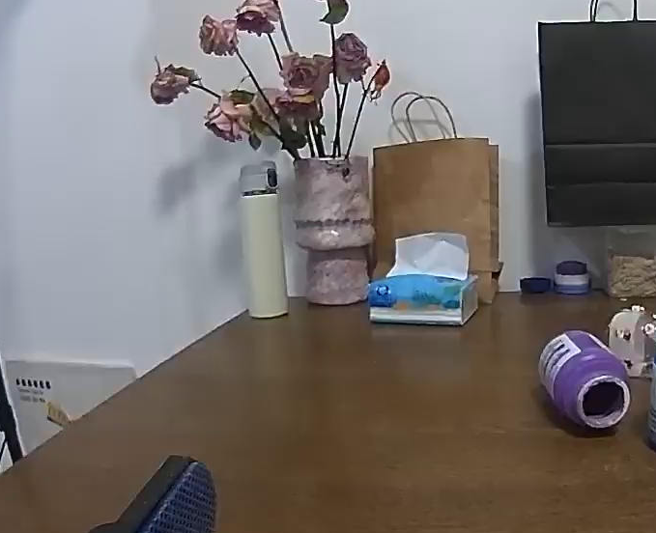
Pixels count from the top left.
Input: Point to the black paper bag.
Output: [621, 124]
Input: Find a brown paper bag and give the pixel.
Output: [436, 206]
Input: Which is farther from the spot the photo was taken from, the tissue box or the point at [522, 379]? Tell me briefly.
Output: The more distant is the tissue box.
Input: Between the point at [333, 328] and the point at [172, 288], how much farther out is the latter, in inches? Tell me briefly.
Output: About 14.3 inches.
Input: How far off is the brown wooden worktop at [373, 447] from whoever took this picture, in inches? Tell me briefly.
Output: It's roughly 17.5 inches from the lens.
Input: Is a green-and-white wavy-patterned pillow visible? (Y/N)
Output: N
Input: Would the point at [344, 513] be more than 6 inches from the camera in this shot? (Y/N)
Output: Y
